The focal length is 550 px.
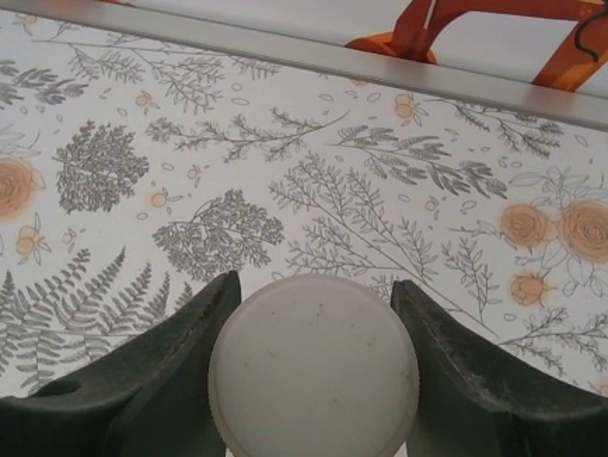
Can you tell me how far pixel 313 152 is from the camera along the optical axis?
13.67 inches

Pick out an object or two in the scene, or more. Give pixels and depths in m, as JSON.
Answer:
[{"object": "white bottle cap", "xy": [313, 380], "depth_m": 0.104}, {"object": "rail", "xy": [292, 49], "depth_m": 0.383}]

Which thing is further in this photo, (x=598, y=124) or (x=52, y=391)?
(x=598, y=124)

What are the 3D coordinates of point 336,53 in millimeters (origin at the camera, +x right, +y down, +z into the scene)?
(23, -123, 384)

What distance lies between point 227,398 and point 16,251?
275mm

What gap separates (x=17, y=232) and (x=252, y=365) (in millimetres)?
280

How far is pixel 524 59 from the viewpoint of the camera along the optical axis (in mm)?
370

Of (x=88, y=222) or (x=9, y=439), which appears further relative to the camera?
(x=88, y=222)

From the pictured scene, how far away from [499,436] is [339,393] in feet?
0.150

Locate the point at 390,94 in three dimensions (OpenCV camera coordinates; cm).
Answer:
(5.7, -8.8, 36.0)

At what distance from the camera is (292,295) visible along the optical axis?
11.0 centimetres

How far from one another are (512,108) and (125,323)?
280mm

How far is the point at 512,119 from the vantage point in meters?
0.353

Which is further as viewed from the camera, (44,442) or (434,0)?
(434,0)

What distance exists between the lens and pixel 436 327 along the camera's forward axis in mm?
105

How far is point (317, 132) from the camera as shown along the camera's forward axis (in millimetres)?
352

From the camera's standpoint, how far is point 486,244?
0.324 meters

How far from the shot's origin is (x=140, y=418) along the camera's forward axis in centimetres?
6.8
